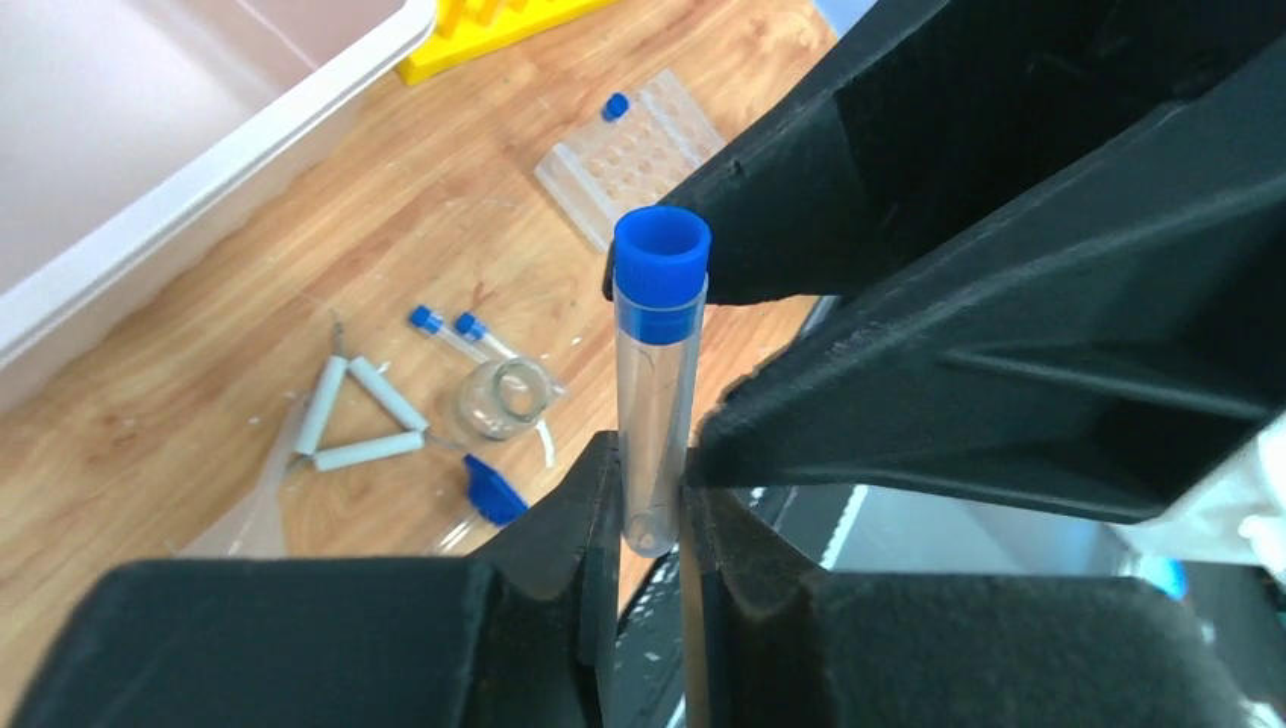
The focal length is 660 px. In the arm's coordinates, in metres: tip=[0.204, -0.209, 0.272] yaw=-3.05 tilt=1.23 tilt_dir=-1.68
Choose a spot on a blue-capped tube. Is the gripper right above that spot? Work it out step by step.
Blue-capped tube: at (663, 234)
Spot straight below the gripper: (651, 452)
Gap right in the image ≈ -0.035 m
Gap up in the image ≈ 0.016 m
Image right, in the arm's axes = (cos(yaw), sin(yaw)) = (cos(-3.05), sin(-3.05)) = (-0.996, -0.091)
Image up, in the arm's axes = (-sin(yaw), cos(yaw)) = (0.091, -0.996)
Move = gap right · image right + gap up · image up = -0.035 · (-0.996, -0.091) + 0.016 · (0.091, -0.996) = (0.036, -0.013) m
Goal = tip + move = (0.204, -0.209) + (0.036, -0.013) = (0.240, -0.222) m
Length of the move = √(0.036² + (-0.013)²) = 0.038 m
Lined up (within 0.02 m)? 0.038 ≥ 0.02, so no
